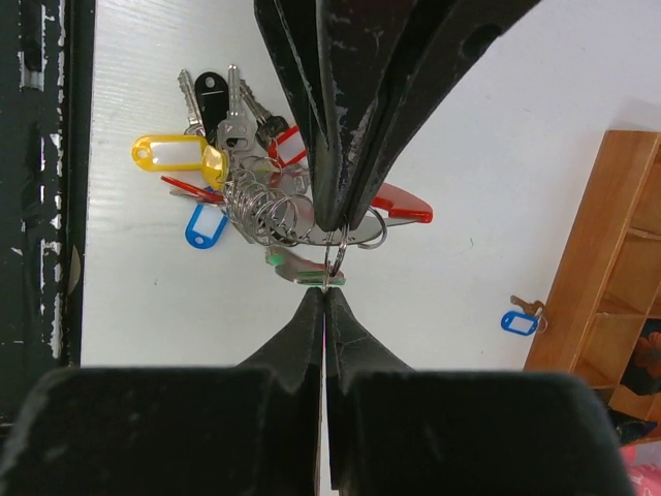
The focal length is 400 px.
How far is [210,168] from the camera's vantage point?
256 millimetres

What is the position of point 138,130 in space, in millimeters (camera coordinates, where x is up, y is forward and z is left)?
(74, 248, 119)

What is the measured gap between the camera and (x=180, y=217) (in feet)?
0.893

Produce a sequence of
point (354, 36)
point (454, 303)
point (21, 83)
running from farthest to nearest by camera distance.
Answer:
point (454, 303)
point (21, 83)
point (354, 36)

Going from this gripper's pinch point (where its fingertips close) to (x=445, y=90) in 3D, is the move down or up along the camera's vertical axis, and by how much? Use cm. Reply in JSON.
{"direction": "up", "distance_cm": 5.5}

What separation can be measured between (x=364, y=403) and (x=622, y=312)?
477 millimetres

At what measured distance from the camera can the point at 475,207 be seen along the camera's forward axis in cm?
35.6

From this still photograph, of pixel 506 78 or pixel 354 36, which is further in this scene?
pixel 506 78

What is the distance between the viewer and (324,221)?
0.136 metres

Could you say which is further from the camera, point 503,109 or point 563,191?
point 563,191

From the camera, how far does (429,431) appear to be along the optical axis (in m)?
0.031

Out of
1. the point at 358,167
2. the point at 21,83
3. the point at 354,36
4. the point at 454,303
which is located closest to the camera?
the point at 354,36

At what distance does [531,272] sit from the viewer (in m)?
0.405

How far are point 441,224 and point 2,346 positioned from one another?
0.331 meters

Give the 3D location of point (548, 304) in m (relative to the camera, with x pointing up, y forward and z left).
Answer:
(-0.058, 0.424, -0.231)

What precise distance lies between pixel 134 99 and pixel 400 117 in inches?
8.09

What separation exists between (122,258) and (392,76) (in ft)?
0.779

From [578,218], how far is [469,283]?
134 millimetres

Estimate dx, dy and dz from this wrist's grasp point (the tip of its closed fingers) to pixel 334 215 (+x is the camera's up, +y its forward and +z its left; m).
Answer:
(0.028, -0.018, -0.003)

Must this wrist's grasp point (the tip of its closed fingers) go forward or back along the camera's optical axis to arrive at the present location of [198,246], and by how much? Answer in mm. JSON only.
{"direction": "forward", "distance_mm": 131}

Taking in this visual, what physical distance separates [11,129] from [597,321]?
558mm

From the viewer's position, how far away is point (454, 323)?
0.390 m

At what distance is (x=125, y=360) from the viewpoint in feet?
0.948

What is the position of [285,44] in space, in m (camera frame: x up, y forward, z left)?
(0.062, 0.122, 0.014)

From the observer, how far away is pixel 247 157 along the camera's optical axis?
10.60 inches

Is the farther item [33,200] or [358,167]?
[33,200]

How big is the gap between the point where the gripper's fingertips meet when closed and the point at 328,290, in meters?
0.012
